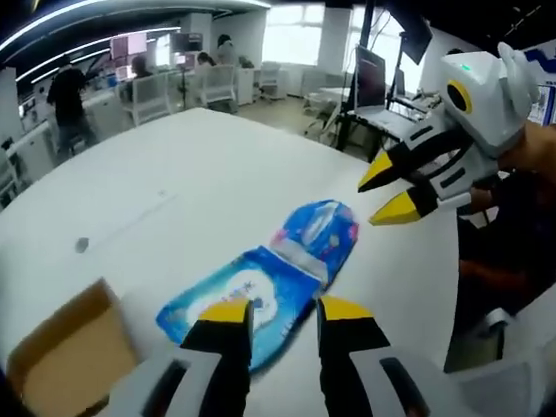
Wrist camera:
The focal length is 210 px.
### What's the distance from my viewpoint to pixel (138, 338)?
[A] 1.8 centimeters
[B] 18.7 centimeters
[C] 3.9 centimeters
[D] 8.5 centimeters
B

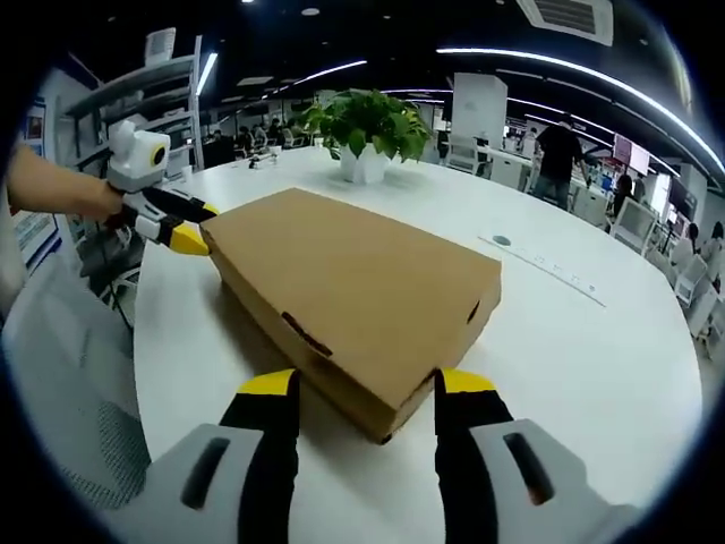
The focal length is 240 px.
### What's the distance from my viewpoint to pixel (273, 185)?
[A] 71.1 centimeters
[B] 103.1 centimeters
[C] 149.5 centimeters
A

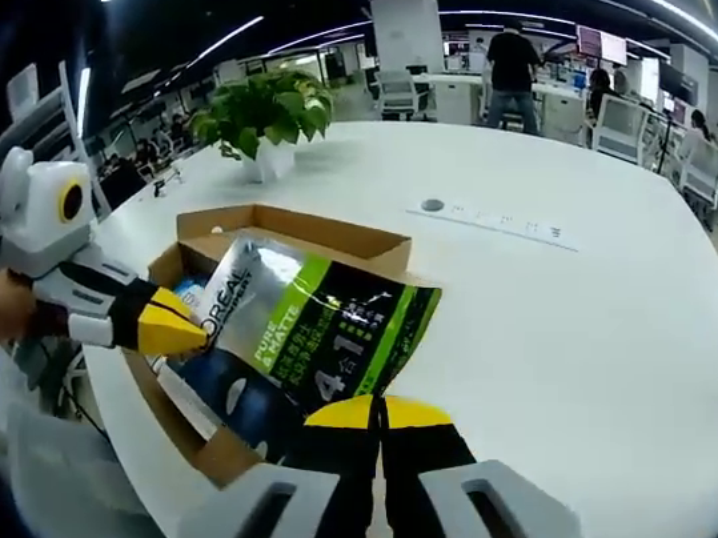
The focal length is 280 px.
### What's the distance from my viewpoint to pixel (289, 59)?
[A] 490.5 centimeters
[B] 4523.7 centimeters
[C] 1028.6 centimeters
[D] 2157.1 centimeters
A

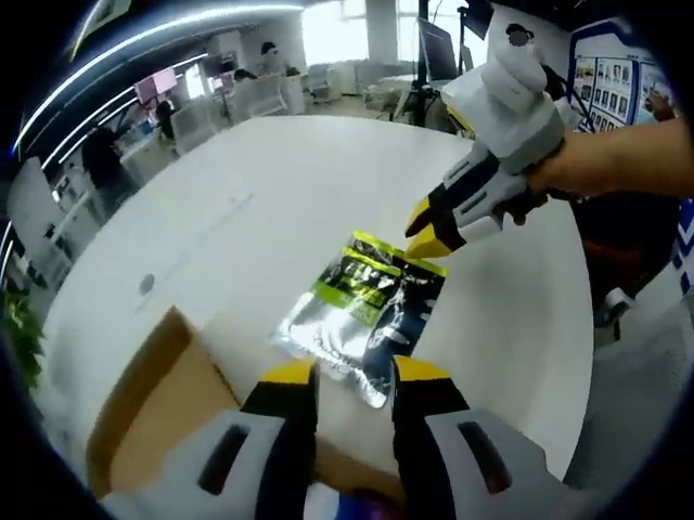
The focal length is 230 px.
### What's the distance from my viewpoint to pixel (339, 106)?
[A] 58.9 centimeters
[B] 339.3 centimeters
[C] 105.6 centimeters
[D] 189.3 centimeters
B

